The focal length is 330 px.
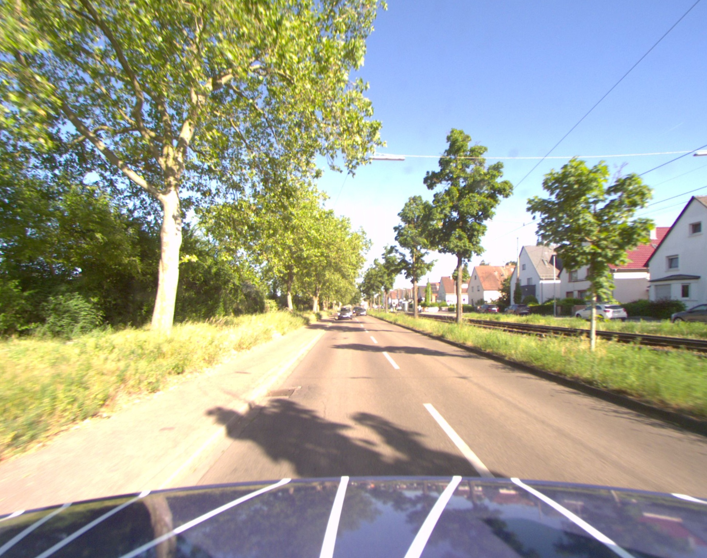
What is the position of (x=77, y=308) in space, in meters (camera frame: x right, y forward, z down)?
(-9.80, 11.49, 1.05)

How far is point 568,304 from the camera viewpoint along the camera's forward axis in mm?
39585

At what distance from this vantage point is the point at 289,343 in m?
14.2

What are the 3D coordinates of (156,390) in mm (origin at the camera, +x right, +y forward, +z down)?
(-3374, 5428, 1905)

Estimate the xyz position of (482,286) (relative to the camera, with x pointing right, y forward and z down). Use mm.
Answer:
(29657, 77559, 1984)

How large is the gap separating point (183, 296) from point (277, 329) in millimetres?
9079

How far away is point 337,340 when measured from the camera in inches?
645

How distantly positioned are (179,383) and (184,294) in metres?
16.8

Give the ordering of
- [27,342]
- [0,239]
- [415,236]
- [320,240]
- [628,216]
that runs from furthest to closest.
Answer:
[415,236]
[320,240]
[27,342]
[0,239]
[628,216]

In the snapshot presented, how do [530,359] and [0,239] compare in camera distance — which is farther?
[0,239]

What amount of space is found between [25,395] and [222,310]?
23799 millimetres

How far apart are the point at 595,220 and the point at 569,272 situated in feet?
3.83

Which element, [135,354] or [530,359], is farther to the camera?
[530,359]

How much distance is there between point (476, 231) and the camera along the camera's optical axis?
50.3 feet

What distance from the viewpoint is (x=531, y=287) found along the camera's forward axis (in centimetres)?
5445

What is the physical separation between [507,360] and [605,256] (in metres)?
3.20

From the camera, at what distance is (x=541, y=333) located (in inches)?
717

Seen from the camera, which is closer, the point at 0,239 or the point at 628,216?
the point at 628,216

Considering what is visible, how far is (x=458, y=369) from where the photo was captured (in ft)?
28.2

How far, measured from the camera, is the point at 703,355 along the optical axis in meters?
9.99

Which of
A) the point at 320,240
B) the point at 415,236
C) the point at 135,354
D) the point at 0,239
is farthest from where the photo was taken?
the point at 415,236

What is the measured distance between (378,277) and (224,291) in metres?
24.8

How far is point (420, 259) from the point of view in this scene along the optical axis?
2572 cm
